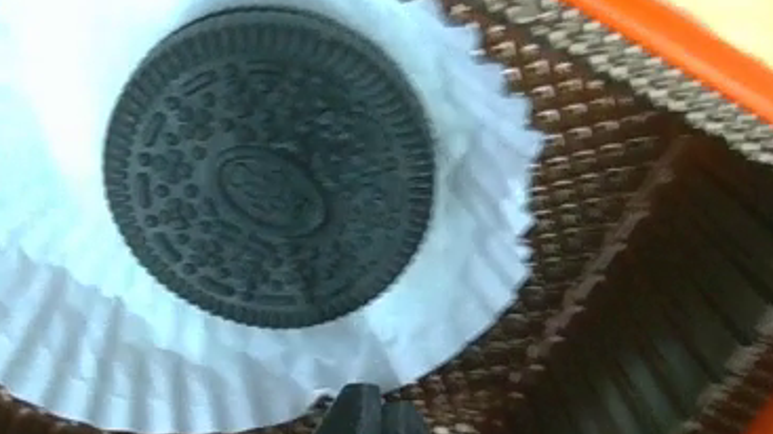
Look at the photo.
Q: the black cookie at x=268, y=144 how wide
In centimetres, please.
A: 5.2 centimetres
